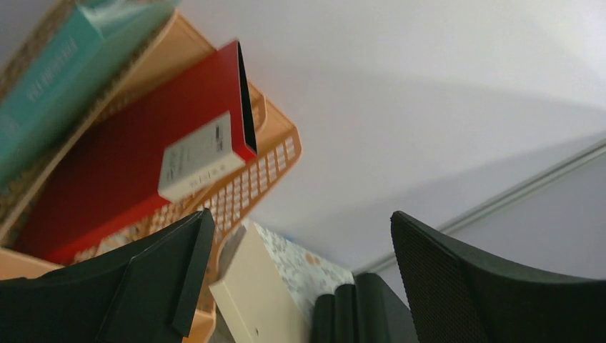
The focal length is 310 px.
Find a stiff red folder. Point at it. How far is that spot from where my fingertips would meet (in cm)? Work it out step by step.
Where the fingertips would meet: pixel (299, 213), depth: about 14.9 cm
Stiff red folder: pixel (177, 141), depth: about 30.6 cm
Forward = object depth - fingertip depth = 30.6 - 14.9 = 15.7 cm
Right of the fingertips: about -12.5 cm
Down from the fingertips: about -5.2 cm
Straight-line distance = sqrt(forward^2 + right^2 + down^2) = sqrt(15.7^2 + (-12.5)^2 + (-5.2)^2) = 20.7 cm
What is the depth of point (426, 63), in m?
0.543
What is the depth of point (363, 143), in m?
0.651
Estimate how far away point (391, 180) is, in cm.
76.2
